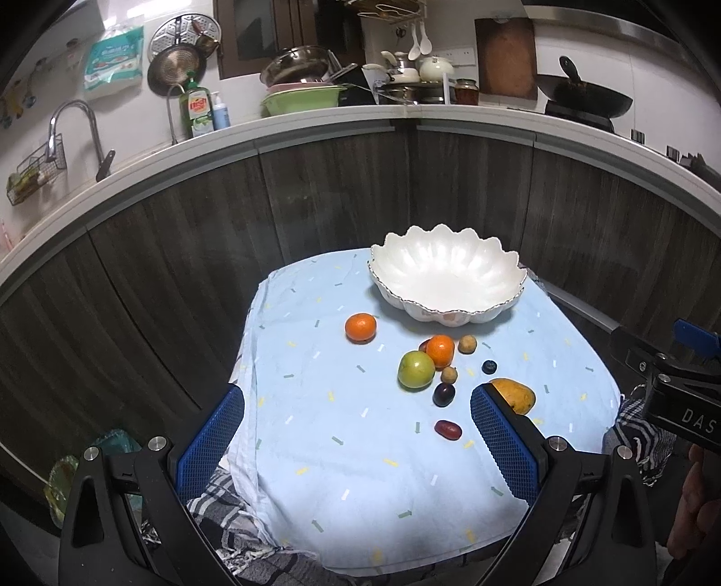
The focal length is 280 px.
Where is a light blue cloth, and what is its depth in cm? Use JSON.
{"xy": [344, 469], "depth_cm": 26.7}
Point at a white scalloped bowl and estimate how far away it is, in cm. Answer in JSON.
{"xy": [449, 277], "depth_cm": 52.3}
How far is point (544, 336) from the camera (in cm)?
37.7
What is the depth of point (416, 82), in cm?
91.4
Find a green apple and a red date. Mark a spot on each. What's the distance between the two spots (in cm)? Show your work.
Green apple: at (417, 369), depth: about 32.5 cm
Red date: at (444, 428), depth: about 28.3 cm
Gap across the image: about 6.8 cm
Depth gap = 32.5 - 28.3 = 4.2 cm
Straight-line distance = sqrt(gap across the image^2 + depth gap^2) = sqrt(6.8^2 + 4.2^2) = 8.0 cm
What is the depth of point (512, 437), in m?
0.071
